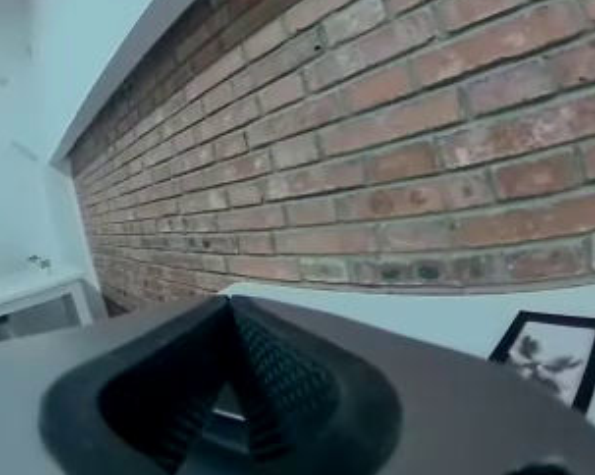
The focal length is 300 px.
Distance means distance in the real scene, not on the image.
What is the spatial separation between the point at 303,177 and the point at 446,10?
0.36m

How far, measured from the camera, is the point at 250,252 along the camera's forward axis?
705mm

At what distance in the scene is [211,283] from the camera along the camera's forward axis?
85.3cm

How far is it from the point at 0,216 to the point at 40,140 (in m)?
0.60

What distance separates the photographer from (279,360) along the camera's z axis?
0.09 metres

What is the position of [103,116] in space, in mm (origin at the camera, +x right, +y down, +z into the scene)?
(-853, -502, 1047)

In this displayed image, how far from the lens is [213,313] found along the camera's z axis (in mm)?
102

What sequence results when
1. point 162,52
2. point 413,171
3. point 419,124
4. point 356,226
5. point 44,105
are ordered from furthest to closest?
point 44,105 → point 162,52 → point 356,226 → point 413,171 → point 419,124

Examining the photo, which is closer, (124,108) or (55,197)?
(124,108)

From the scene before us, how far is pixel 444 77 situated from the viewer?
0.36 m

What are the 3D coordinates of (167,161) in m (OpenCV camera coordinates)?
(-0.387, -0.217, 0.811)

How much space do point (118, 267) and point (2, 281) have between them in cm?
64.8

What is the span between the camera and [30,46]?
4.306ft

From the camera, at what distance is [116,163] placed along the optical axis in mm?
1064

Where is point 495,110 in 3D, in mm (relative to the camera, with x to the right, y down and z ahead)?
(264, -146, 338)

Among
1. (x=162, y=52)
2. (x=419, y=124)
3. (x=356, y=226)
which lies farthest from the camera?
(x=162, y=52)

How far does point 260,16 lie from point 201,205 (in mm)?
496

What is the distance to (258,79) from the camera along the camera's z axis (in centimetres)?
52.7

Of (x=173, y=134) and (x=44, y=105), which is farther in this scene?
(x=44, y=105)

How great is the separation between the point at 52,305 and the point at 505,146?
2.38 metres

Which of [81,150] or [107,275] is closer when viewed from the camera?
[81,150]

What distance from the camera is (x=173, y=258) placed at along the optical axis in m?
0.95

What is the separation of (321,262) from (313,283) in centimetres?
5.6
